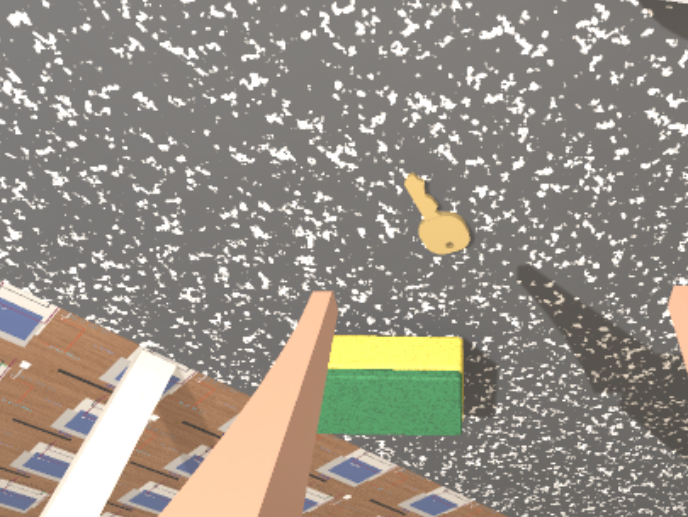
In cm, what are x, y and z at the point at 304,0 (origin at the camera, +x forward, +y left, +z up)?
(19.6, 1.2, 9.0)

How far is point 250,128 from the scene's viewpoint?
0.239m

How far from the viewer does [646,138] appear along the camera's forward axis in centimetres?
20.0

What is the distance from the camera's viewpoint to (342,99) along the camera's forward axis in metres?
0.220

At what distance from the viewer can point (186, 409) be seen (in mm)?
1831

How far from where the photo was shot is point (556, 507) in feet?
1.417

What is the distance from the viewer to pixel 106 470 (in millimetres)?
1455

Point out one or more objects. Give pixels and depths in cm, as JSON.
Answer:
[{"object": "sponge", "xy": [393, 386], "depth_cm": 29.9}, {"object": "key", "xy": [437, 221], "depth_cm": 24.9}]

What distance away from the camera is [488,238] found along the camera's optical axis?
25.4cm

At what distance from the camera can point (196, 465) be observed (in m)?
2.077
